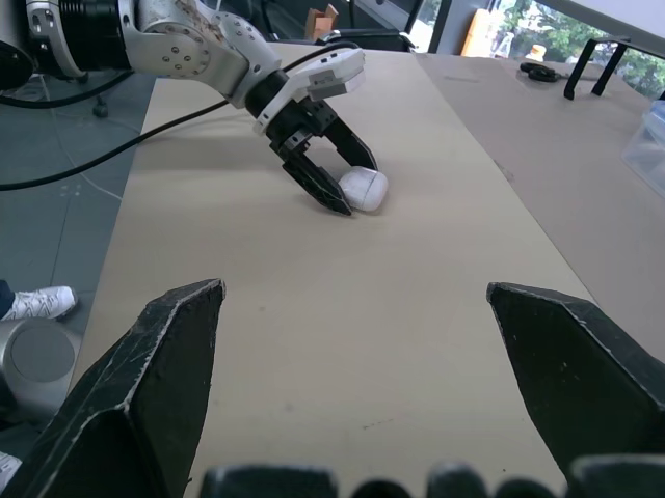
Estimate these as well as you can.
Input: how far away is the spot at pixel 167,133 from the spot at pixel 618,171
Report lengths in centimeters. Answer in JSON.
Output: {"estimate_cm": 51.8}
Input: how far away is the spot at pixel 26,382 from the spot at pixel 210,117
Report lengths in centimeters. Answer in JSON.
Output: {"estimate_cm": 30.7}
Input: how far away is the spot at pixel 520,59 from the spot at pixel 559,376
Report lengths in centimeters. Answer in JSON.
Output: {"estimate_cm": 80.3}
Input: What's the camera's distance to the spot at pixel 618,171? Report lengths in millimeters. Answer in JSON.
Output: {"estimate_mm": 482}
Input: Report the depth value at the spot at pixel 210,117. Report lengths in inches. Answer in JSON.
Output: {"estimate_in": 17.2}
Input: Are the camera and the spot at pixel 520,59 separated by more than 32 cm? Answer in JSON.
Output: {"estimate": true}
